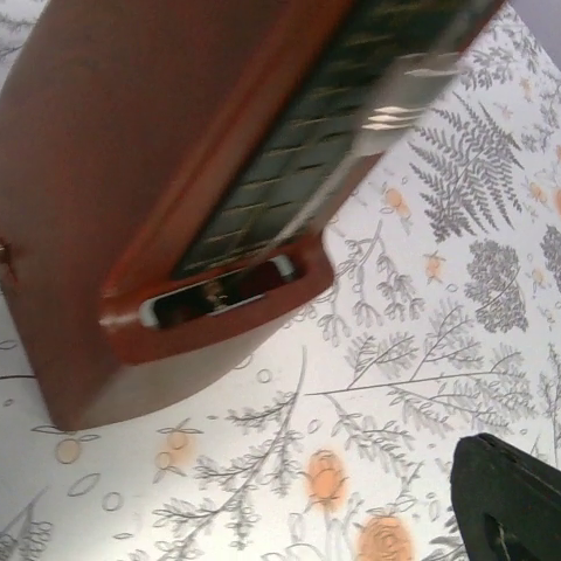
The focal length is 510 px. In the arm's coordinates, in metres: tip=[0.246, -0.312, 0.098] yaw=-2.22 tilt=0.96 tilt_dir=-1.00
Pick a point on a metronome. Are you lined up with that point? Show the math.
Metronome: pixel (199, 117)
Spot straight below the gripper: (97, 488)
Error right in the image ~ -0.018 m (measured in the arm's xy plane; from this camera angle, the point appears right of the landing spot)
Error up in the image ~ 0.050 m
Image right, in the arm's axes = (cos(yaw), sin(yaw)) = (cos(-2.22), sin(-2.22)) = (-0.605, -0.797)
Image up, in the arm's axes = (-sin(yaw), cos(yaw)) = (0.797, -0.605)
Move = error right * image right + error up * image up = -0.018 * (-0.605, -0.797) + 0.050 * (0.797, -0.605) = (0.051, -0.016) m
New position = tip + move = (0.246, -0.312) + (0.051, -0.016) = (0.297, -0.328) m
Length of the move = sqrt(0.051**2 + (-0.016)**2) = 0.053 m
Lined up (within 0.02 m)? 0.053 >= 0.02, so no
